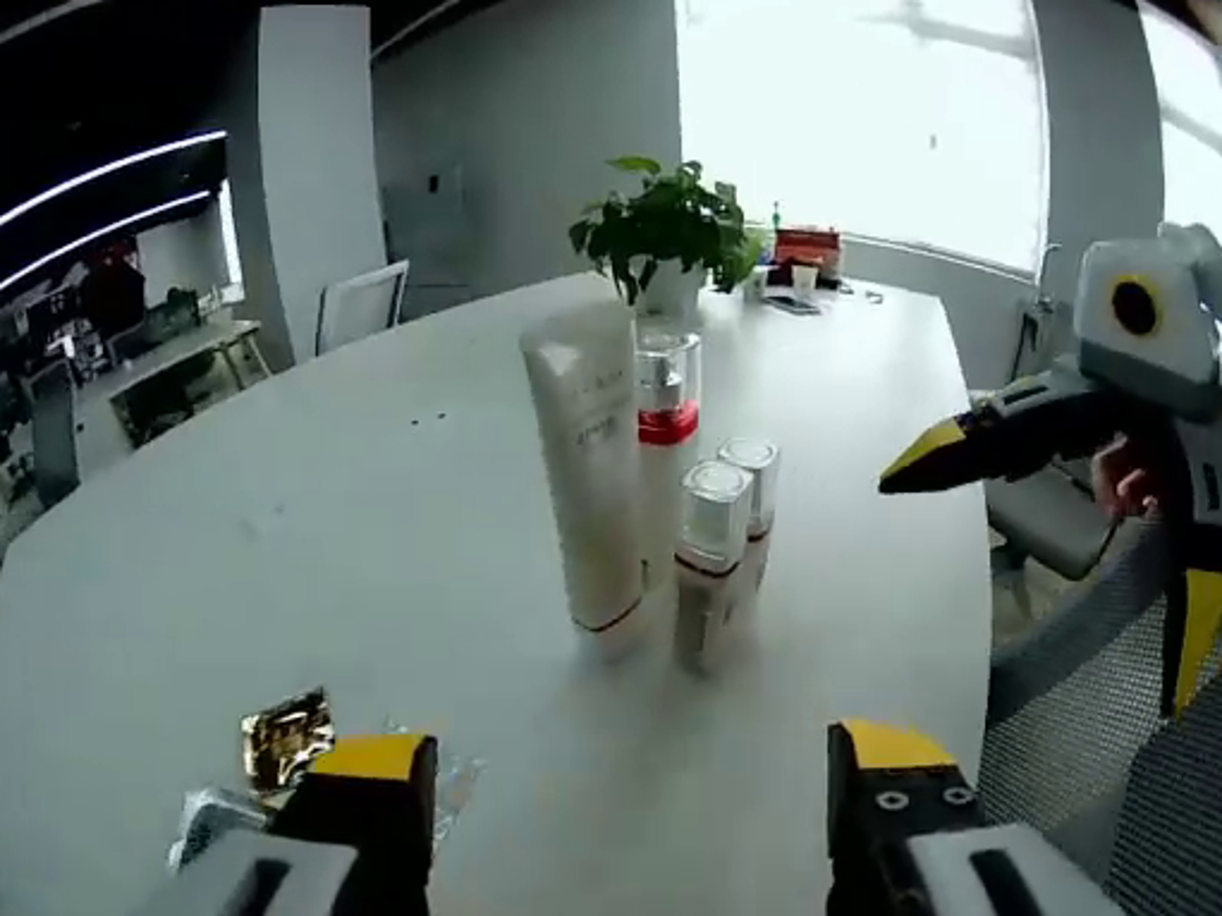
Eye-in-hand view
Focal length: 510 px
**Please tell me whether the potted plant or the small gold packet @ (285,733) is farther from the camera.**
The potted plant

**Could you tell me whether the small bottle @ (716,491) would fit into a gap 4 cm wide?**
Yes

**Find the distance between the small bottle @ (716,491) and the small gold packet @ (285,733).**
About 27.7 cm

